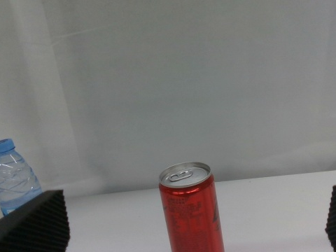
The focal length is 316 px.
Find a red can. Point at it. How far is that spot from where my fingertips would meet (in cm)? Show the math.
Where the fingertips would meet: at (202, 212), depth ≈ 11.9 cm
Red can: at (191, 206), depth ≈ 29.0 cm
Ahead = object depth − fingertip depth = 29.0 − 11.9 = 17.1 cm
Right of the fingertips ≈ 0.1 cm
Down from the fingertips ≈ 4.0 cm
Total distance = √(ahead² + right² + down²) = √(17.1² + 0.1² + 4.0²) = 17.6 cm
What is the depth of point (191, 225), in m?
0.29
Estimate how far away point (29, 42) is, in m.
0.55
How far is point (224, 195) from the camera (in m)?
0.55
